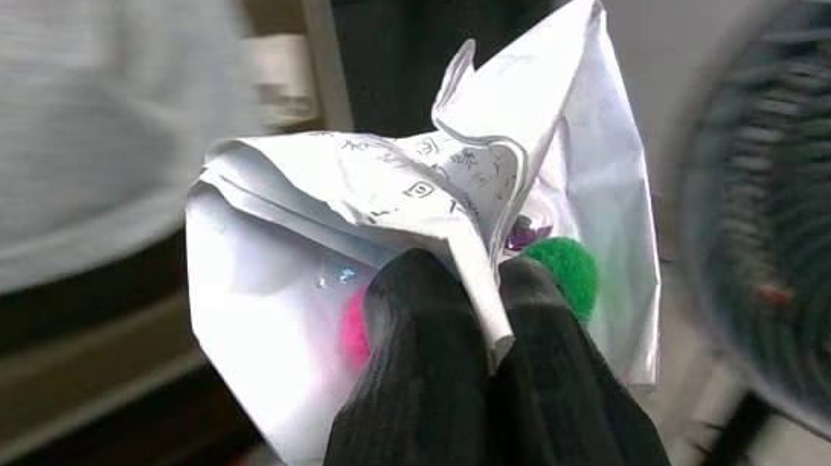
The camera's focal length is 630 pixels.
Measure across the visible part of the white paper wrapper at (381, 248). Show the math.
Real span ≈ 9.3 cm
Edges: (190, 296), (646, 182)
Apparent span = √((646 - 190)² + (296 - 182)²) = 470 px
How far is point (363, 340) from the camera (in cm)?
11.7
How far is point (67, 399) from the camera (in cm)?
33.2
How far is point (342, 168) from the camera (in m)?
0.106
